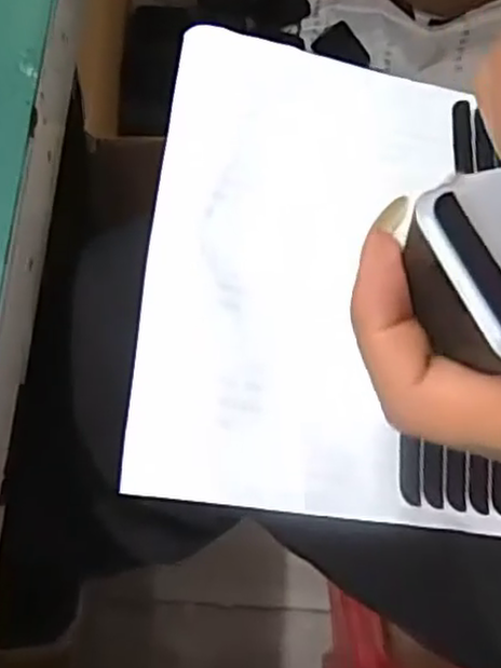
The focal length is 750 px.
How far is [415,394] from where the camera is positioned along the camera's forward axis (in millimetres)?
178

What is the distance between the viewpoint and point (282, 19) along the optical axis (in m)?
0.87

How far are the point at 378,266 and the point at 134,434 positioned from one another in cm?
9.7

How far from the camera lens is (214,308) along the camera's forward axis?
0.830 ft

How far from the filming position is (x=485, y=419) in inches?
6.85

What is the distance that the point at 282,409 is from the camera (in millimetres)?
260

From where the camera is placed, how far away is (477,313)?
0.16 metres

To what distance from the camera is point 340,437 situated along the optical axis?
0.877 ft

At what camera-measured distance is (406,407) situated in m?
0.18

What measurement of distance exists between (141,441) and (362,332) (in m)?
0.09

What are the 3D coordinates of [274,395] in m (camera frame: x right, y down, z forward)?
(0.007, 0.018, 0.260)

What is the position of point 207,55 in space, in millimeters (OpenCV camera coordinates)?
(-16, -106, 270)

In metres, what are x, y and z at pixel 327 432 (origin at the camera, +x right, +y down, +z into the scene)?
(0.025, 0.030, 0.266)

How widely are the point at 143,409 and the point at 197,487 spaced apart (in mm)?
28

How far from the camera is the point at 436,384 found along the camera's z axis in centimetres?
17.8
